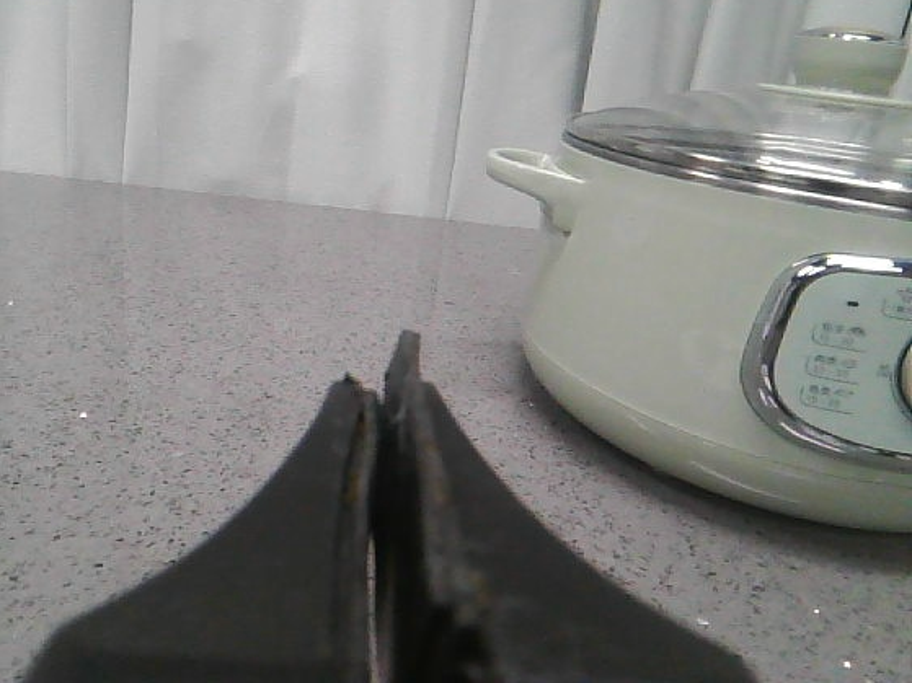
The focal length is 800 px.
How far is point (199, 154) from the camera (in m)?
0.781
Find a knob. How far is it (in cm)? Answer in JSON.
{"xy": [847, 56], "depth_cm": 35.6}
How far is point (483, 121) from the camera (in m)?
0.771
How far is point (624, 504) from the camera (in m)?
0.326
